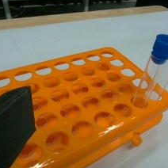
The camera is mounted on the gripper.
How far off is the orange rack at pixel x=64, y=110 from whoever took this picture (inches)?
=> 6.5 inches.
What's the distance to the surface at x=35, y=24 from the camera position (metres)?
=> 0.432 metres.
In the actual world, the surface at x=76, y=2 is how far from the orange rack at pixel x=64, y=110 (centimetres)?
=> 227.9 centimetres.
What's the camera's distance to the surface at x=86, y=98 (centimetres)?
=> 17.5 centimetres.
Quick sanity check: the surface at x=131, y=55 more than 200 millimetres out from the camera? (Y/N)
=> Y.
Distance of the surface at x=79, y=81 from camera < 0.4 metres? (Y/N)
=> Y.
